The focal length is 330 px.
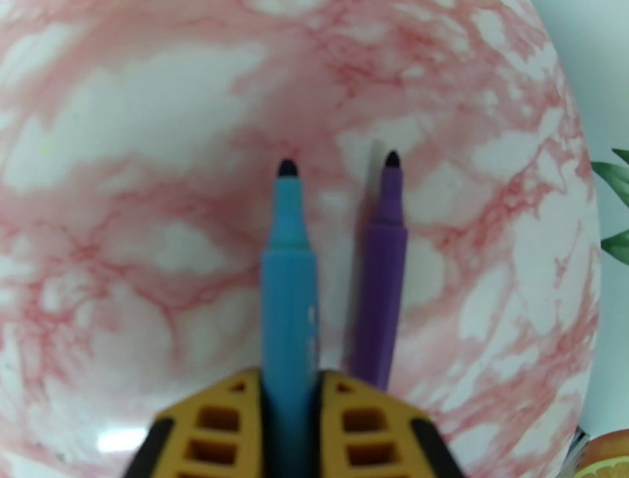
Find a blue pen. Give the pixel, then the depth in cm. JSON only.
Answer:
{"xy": [288, 268], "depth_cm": 7.7}

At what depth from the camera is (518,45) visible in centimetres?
13.3

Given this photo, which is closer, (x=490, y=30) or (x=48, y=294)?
(x=48, y=294)

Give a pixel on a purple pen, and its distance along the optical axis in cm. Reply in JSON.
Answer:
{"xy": [383, 259], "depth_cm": 10.5}

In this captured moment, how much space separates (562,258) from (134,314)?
21.7cm

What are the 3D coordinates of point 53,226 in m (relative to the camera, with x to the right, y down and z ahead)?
(-0.088, 0.000, 0.093)

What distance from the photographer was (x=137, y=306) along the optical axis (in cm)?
10.1

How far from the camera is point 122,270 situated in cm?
9.9

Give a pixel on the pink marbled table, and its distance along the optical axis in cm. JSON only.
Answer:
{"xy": [118, 196], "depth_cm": 9.9}

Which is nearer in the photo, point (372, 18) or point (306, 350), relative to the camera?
point (306, 350)

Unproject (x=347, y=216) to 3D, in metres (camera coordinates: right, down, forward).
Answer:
(0.017, -0.004, 0.114)

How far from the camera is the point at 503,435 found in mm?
140

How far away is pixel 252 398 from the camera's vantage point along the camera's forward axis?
72 millimetres

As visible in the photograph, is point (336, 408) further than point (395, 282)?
No

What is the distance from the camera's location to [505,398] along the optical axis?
136mm

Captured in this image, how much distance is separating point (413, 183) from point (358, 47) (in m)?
0.058

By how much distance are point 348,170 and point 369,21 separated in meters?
0.067

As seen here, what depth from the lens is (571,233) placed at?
0.144 m

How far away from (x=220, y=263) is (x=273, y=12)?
0.316 feet

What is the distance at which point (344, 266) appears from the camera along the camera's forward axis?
4.49 inches
